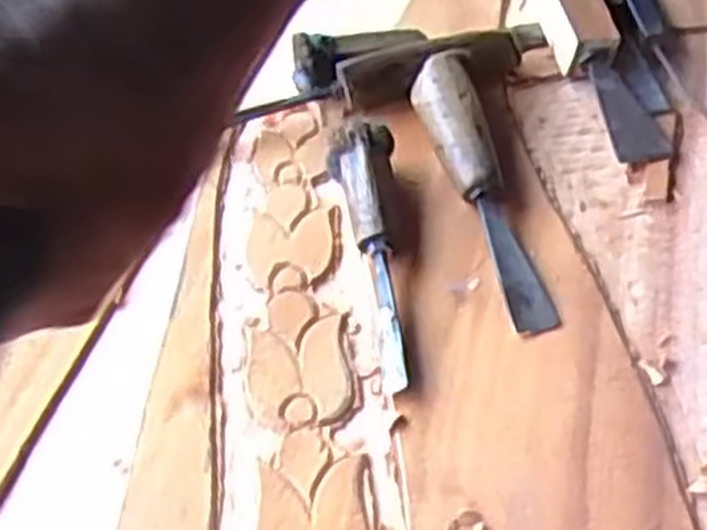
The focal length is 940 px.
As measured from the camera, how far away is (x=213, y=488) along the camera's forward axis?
17.76 inches

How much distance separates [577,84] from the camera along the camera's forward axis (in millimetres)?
645

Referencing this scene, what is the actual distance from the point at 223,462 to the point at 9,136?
0.944ft

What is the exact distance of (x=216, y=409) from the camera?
48.1cm

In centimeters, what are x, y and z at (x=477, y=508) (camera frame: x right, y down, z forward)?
(5.7, 11.1, 43.4)

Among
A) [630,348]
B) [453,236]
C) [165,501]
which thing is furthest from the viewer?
[453,236]

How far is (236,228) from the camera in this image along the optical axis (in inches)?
22.47

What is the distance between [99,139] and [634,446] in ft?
1.078

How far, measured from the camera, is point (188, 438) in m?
0.469

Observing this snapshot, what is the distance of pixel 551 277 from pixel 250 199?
0.630 ft

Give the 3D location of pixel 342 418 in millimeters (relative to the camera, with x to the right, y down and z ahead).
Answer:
(-5, 77, 474)

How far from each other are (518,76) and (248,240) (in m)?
0.228

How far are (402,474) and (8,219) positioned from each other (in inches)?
11.26

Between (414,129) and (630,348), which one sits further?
(414,129)

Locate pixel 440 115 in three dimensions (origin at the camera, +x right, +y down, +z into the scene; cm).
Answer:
(5.3, -9.1, 57.8)

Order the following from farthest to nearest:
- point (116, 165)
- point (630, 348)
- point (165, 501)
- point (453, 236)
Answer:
1. point (453, 236)
2. point (630, 348)
3. point (165, 501)
4. point (116, 165)

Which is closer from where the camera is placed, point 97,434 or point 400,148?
point 97,434

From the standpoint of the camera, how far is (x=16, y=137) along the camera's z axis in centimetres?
20.2

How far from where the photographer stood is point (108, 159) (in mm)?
213

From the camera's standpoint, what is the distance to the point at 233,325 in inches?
20.54

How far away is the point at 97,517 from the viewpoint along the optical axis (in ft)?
1.488

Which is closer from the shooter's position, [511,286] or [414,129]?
[511,286]

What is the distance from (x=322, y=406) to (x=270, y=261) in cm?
10.7
